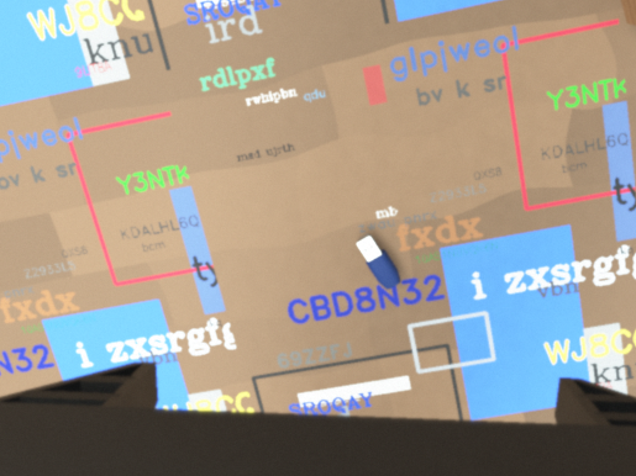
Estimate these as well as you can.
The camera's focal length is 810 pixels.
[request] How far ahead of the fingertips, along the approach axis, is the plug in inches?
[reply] 10.8 inches
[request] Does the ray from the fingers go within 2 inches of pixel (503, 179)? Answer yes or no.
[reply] no
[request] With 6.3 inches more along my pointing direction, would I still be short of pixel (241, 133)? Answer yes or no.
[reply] yes
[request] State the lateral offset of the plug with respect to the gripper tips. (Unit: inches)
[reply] 0.3 inches right
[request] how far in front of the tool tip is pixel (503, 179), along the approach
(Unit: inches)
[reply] 11.1 inches
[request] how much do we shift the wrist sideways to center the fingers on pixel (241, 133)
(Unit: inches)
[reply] 2.5 inches left
